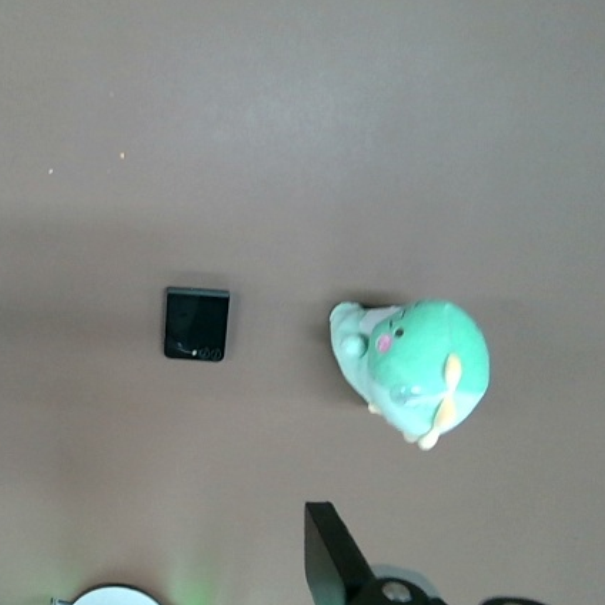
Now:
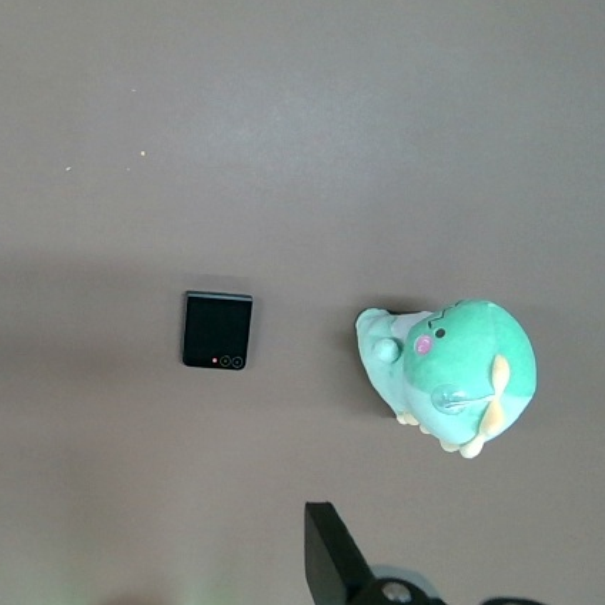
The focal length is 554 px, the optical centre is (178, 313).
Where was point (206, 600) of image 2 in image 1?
[191, 573]
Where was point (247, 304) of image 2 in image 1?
[224, 300]
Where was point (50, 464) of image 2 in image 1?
[42, 449]
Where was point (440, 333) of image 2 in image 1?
[399, 332]
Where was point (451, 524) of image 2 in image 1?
[422, 504]
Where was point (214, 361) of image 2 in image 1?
[194, 354]
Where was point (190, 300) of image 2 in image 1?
[170, 296]
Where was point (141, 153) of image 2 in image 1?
[121, 155]
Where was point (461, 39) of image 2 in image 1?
[431, 40]
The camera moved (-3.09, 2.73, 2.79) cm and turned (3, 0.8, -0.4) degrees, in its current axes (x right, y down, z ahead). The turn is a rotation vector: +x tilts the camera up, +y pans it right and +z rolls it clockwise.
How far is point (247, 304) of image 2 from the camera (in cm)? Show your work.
Match in image 1: (224, 300)
Lens distortion: small
Without the rotation = (224, 300) rotated by (-3, -0.8, 0.4) degrees = (216, 329)
Shift in x = 216 − 247 = -31 px
Pixels from centre = 216 − 178 = 38 px
Depth = (focal length × move right − pixels from centre × move ahead) / shift = (554 × (-3.09) − 38 × 2.79) / (-31) = (-1711.86 − 106.02) / (-31) = -1817.88 / (-31) = 58.6 cm
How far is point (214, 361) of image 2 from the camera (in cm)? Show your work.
Match in image 1: (194, 354)
Lens distortion: small
Without the rotation = (194, 354) rotated by (-3, -0.8, 0.4) degrees = (186, 383)
Shift in x = 186 − 214 = -28 px
Pixels from centre = 186 − 178 = 8 px
Depth = (focal length × move right − pixels from centre × move ahead) / shift = (554 × (-3.09) − 8 × 2.79) / (-28) = (-1711.86 − 22.32) / (-28) = -1734.18 / (-28) = 61.9 cm
